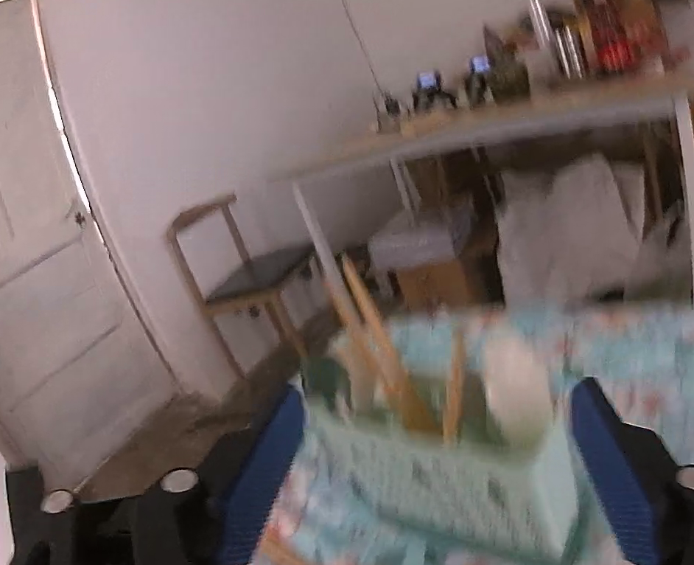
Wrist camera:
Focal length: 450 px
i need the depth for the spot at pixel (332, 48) ~2.30 m
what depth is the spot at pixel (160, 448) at ~1.58 m
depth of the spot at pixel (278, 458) ~0.10 m
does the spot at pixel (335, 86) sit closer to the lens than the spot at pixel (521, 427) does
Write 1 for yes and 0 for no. 0
